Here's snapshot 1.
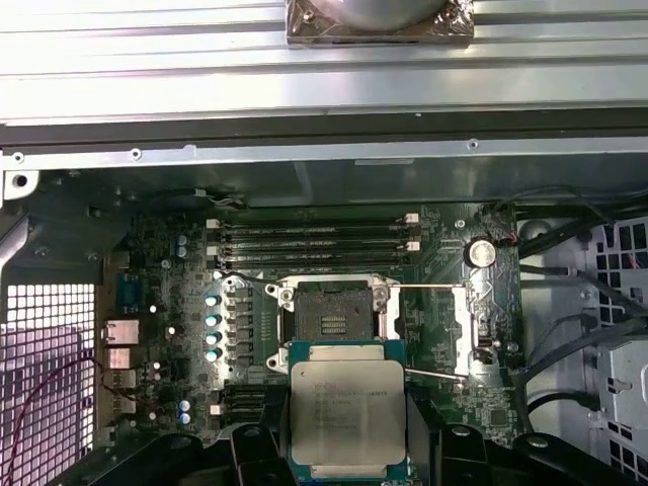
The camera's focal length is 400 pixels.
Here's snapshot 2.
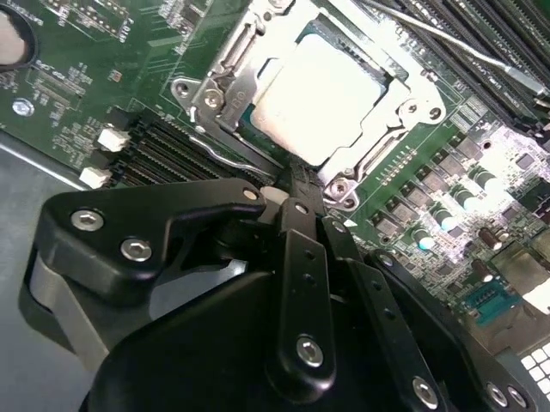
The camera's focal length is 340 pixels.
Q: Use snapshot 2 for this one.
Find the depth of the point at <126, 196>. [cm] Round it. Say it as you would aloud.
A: eight centimetres
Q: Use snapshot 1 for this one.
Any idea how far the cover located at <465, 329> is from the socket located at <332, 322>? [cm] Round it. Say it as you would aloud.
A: ten centimetres
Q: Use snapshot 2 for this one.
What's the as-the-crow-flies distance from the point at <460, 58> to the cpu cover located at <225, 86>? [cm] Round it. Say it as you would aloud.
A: ten centimetres
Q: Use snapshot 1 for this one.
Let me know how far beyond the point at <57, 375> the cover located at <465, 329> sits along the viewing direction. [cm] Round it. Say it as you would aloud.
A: seven centimetres
